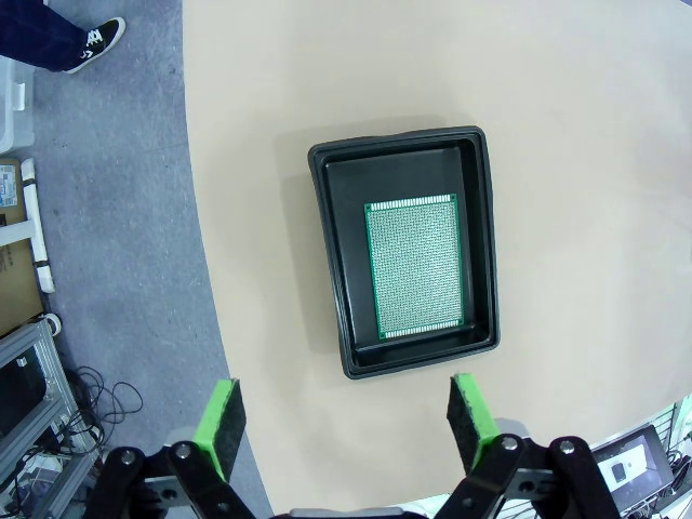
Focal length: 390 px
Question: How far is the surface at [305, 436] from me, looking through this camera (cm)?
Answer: 35.8 centimeters

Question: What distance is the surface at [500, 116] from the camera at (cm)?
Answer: 30.5 centimeters

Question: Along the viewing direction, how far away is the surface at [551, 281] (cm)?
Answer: 34.6 centimeters

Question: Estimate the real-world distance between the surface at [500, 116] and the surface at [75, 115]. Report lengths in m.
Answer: 1.312 meters

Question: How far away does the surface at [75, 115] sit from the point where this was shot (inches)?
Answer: 39.8 inches

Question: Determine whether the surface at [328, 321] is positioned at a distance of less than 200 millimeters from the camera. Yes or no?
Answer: No

